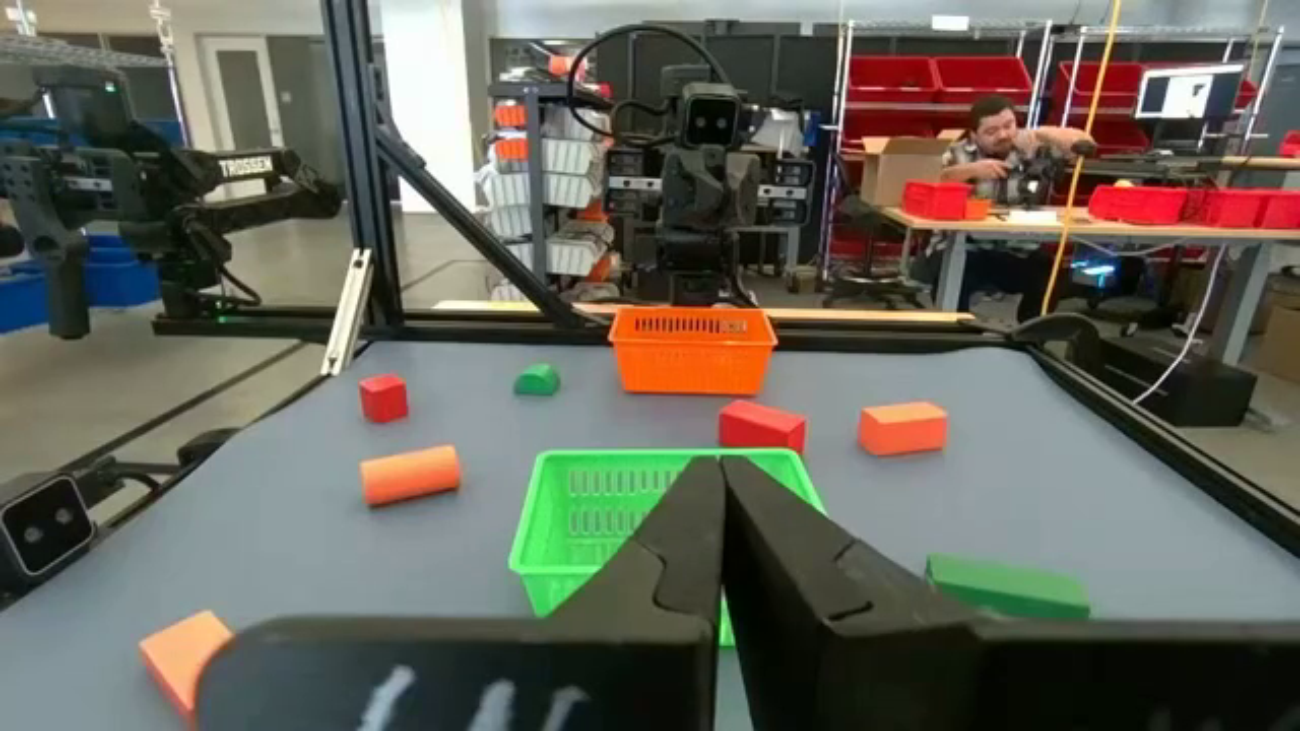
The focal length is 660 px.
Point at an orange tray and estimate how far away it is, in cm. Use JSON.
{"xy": [687, 348], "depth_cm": 58.2}
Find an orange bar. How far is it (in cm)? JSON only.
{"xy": [409, 476], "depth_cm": 42.8}
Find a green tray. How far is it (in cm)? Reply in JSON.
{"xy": [598, 488], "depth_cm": 38.3}
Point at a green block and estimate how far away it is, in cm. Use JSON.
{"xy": [1012, 589], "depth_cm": 34.0}
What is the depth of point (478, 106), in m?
4.74
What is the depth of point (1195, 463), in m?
0.47
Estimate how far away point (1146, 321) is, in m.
3.75
